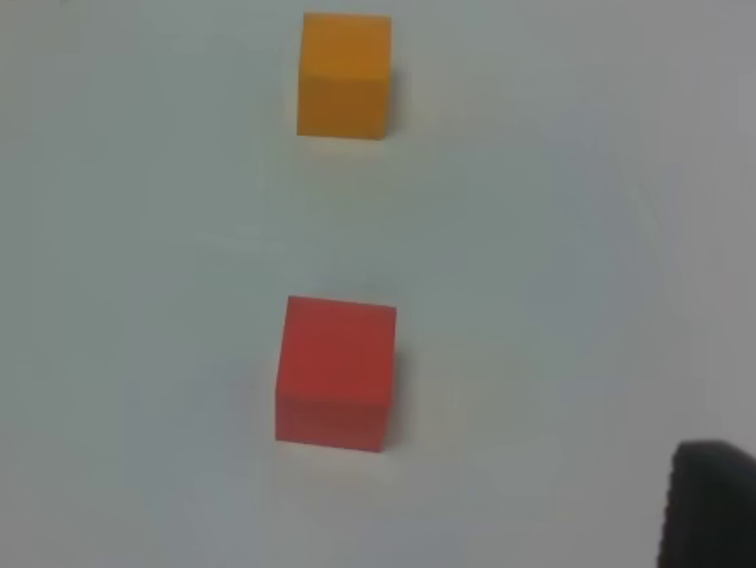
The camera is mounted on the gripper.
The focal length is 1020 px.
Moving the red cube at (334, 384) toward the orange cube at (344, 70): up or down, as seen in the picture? up
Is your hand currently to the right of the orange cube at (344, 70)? no
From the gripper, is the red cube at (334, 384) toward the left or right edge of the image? right
